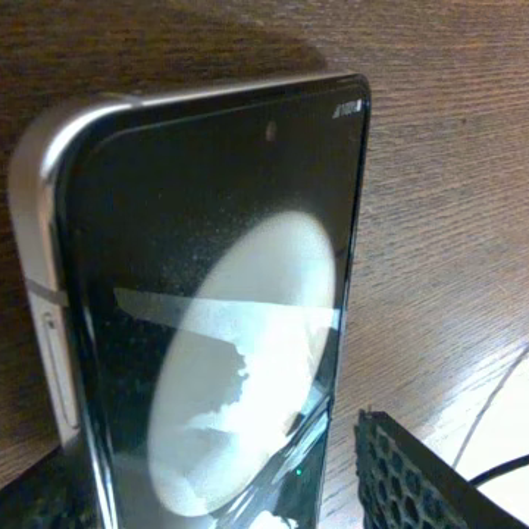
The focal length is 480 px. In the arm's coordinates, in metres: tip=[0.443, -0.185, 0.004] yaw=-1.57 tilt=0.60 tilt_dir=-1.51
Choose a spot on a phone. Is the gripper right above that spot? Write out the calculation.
Phone: at (184, 190)
Going straight down, the gripper lands at: (250, 434)
Gap right in the picture ≈ -0.014 m
Gap up in the picture ≈ 0.053 m
Picture right, in the arm's axes = (cos(yaw), sin(yaw)) = (cos(-1.57), sin(-1.57)) = (0.001, -1.000)
Picture up, in the arm's axes = (-sin(yaw), cos(yaw)) = (1.000, 0.001)
Move = gap right × picture right + gap up × picture up = -0.014 × (0.001, -1.000) + 0.053 × (1.000, 0.001) = (0.053, 0.014) m
New position = tip + move = (0.443, -0.185) + (0.053, 0.014) = (0.496, -0.171) m
Length of the move = √(0.053² + 0.014²) = 0.055 m
Lined up (within 0.02 m)? 0.055 ≥ 0.02, so no
